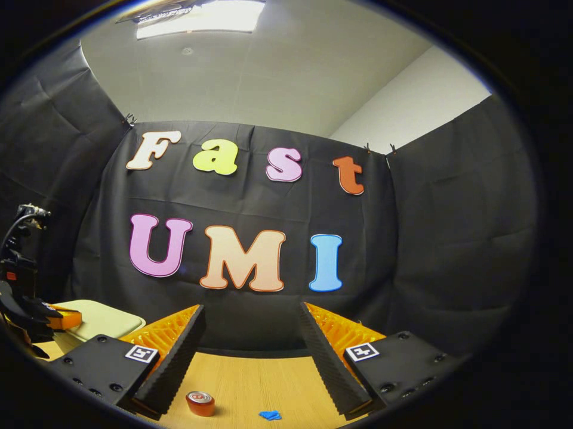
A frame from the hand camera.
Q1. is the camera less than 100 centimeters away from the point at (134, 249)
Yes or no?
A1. yes

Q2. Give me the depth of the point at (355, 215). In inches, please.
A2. Depth: 40.1 inches.

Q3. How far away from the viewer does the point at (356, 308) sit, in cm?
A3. The depth is 84.9 centimeters.

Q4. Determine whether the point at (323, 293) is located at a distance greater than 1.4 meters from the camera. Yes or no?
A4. no

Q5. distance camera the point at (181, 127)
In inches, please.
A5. Somewhere near 39.2 inches.

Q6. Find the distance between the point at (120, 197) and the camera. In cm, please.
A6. Maybe 70.0 centimeters.

